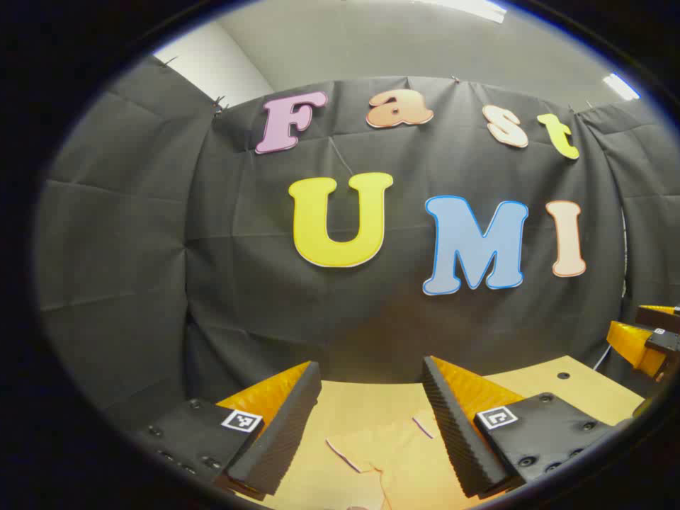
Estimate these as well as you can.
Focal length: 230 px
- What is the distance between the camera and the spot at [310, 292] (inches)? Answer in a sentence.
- The z-distance from the camera to the spot at [310, 292] is 28.2 in.
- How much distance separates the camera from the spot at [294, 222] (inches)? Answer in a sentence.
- Looking through the camera, the spot at [294, 222] is about 29.7 in away.
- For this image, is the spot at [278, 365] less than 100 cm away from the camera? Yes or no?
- Yes
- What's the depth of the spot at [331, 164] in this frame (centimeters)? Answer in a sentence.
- The camera is separated from the spot at [331, 164] by 77.0 cm.
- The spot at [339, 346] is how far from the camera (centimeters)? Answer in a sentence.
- The depth of the spot at [339, 346] is 68.9 cm.
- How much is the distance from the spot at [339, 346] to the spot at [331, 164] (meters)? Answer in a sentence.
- The straight-line distance between the spot at [339, 346] and the spot at [331, 164] is 0.717 m.
